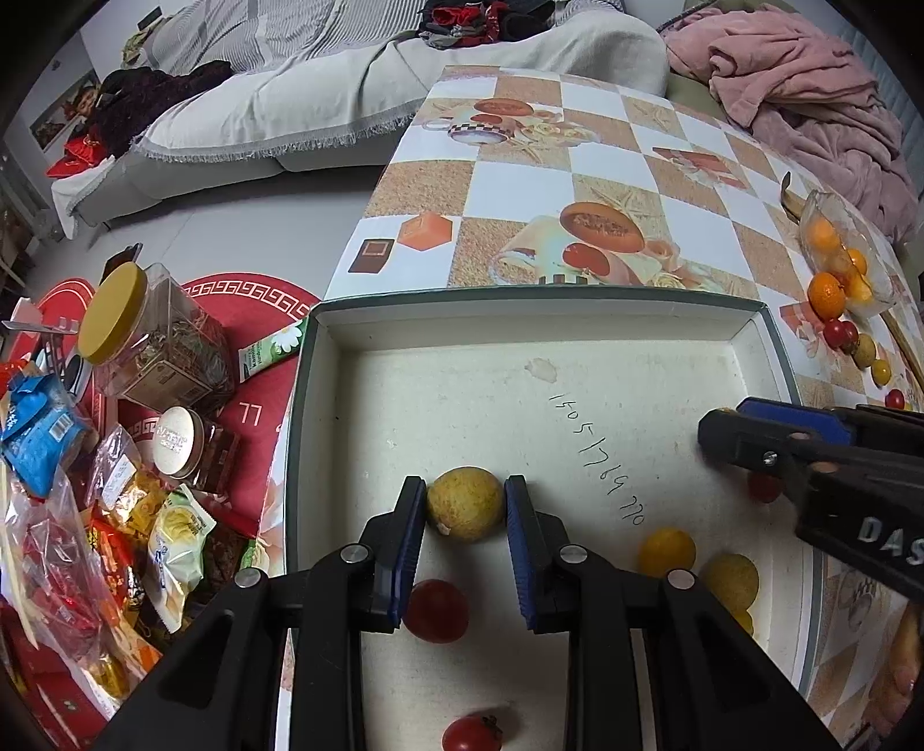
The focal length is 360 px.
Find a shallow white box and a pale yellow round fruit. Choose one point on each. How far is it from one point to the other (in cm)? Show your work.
Shallow white box: at (537, 301), depth ~ 13.0 cm
Pale yellow round fruit: at (465, 504), depth ~ 10.5 cm
Difference in the image plane ~ 7.4 cm
Depth difference = 13.0 - 10.5 = 2.5 cm
Distance = sqrt(difference in the image plane**2 + depth difference**2) = sqrt(7.4**2 + 2.5**2) = 7.8 cm
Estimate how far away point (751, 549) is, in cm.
11.5
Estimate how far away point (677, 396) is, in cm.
14.2
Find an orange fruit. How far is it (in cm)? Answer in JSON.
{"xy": [666, 550], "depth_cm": 10.5}
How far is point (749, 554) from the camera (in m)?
0.114
